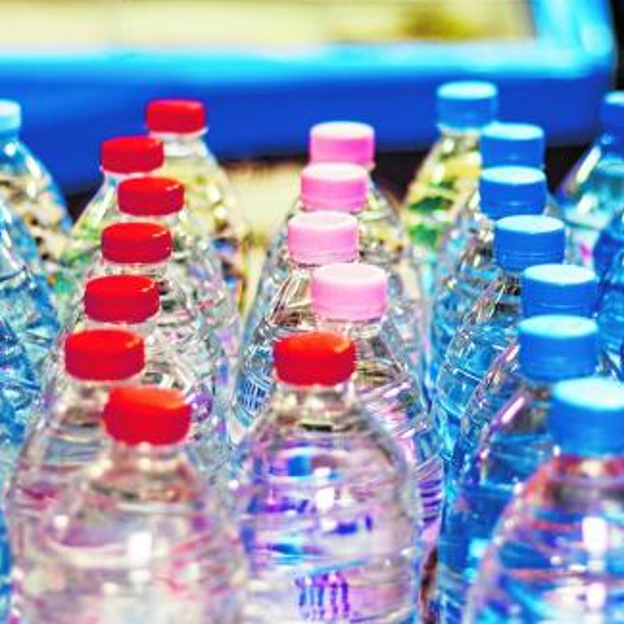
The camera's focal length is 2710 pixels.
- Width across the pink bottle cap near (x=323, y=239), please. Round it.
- 0.03 metres.
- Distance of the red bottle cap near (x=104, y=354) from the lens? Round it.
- 0.95 metres.
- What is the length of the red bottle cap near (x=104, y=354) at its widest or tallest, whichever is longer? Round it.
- 0.03 metres.
